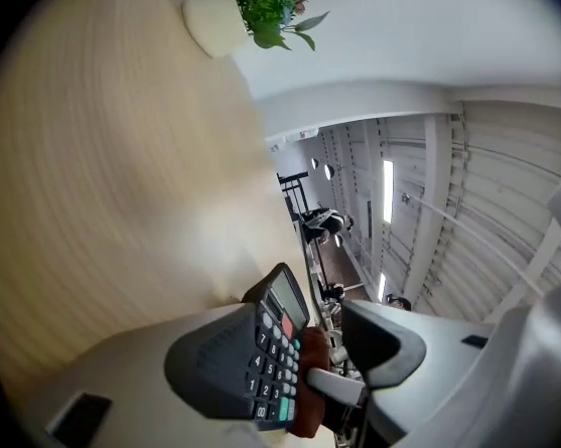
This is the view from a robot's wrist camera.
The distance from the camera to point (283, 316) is 0.144 m.
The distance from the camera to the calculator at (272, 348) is 0.106 m.
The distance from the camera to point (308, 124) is 1.033 m.
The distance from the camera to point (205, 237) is 0.120 m.
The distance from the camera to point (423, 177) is 1.912 m.
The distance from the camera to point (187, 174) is 0.113 m.
